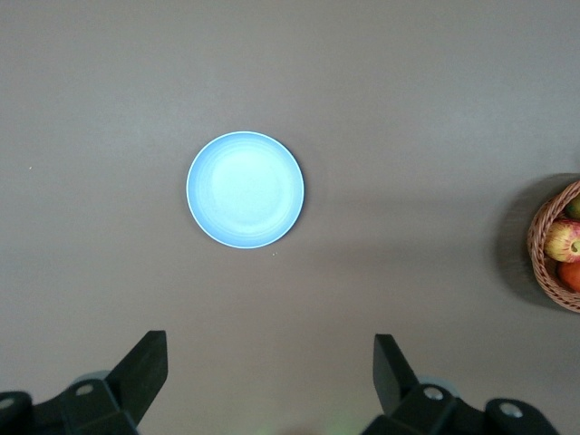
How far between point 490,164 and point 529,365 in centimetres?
40.2

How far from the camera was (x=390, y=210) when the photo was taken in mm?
626

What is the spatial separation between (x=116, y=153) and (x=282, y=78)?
1.035 ft

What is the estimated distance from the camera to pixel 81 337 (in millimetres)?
668

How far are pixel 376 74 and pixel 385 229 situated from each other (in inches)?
10.49

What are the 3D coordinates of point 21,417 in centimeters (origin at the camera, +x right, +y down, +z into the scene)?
(-7.3, 5.3, 9.5)

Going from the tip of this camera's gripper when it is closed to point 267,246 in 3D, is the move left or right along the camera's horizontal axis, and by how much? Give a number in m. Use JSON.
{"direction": "left", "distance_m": 0.035}

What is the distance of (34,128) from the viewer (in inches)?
23.69

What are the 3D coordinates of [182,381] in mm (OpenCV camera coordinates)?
(-216, 315, 684)

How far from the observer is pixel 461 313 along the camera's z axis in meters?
0.66

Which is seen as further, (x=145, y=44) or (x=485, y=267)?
(x=485, y=267)

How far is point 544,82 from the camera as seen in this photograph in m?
0.59

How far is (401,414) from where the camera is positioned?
9.2cm

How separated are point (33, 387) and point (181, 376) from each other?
29.4 cm

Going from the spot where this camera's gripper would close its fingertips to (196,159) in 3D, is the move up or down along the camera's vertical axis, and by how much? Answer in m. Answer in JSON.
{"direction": "up", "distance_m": 0.165}

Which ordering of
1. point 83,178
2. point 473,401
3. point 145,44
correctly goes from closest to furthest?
point 145,44 → point 83,178 → point 473,401

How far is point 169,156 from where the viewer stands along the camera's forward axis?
24.02 inches

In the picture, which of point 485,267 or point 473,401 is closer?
point 485,267

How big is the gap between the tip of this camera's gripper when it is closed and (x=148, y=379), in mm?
55

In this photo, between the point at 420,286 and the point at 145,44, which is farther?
the point at 420,286

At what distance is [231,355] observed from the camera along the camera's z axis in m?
0.67

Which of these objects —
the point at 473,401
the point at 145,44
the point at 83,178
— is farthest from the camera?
the point at 473,401

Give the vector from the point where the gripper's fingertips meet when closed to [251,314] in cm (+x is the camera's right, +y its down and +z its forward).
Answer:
(-6.7, 11.2, 49.5)

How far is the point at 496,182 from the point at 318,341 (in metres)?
0.43

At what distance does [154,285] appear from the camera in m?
0.65

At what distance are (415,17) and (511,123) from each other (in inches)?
9.59

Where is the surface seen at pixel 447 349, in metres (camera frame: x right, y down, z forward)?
(0.297, 0.246, 0.672)
